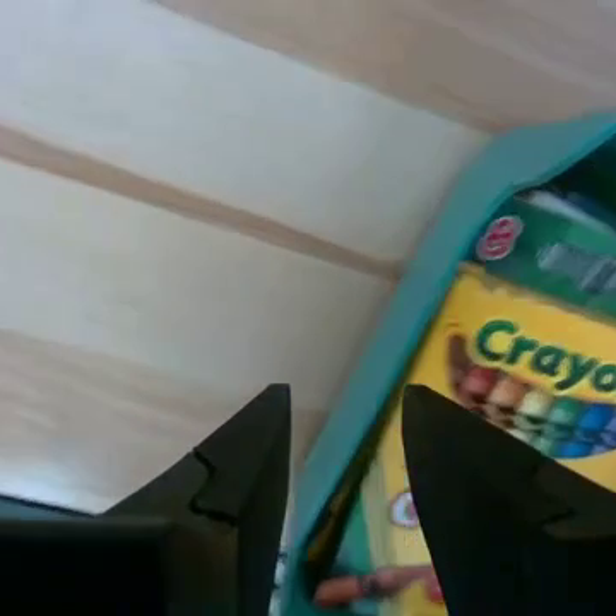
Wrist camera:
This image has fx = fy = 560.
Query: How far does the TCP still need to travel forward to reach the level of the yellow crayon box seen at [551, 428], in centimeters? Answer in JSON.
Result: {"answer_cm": 1.3}
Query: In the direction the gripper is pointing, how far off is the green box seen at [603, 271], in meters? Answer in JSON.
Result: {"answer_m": 0.022}
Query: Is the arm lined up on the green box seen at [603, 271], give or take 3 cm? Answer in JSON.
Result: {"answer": false}
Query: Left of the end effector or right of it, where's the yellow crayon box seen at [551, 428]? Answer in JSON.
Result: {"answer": "right"}
